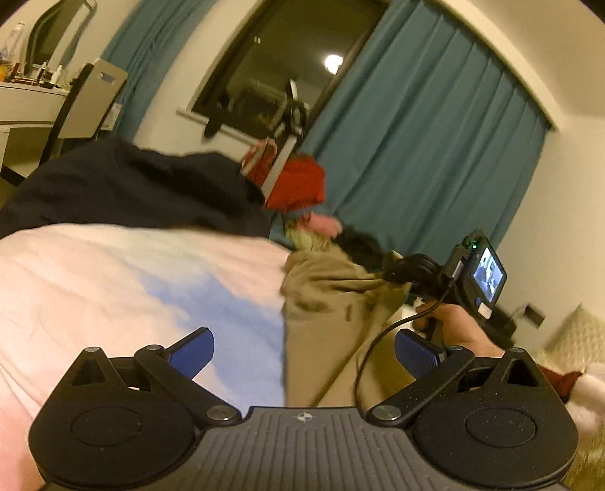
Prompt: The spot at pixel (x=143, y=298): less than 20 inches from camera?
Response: yes

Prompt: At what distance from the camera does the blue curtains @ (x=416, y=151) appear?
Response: approx. 60.3 inches

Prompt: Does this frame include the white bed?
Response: yes

